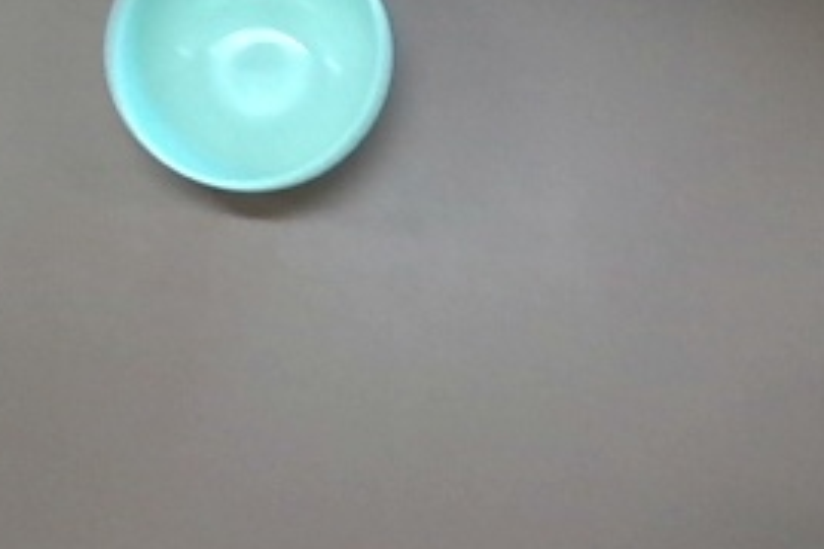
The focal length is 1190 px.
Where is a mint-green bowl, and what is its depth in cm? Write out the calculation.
Pixel: (248, 56)
Edge pixels: (105, 53), (392, 53)
Size in pixels = 392 - 105 = 287 px
Actual size: about 14.1 cm
Depth = focal length * actual size / size in pixels = 1190 * 14.1 / 287 = 58.5 cm
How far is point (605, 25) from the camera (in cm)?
62.1
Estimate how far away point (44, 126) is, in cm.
62.6
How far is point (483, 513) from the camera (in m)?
0.61
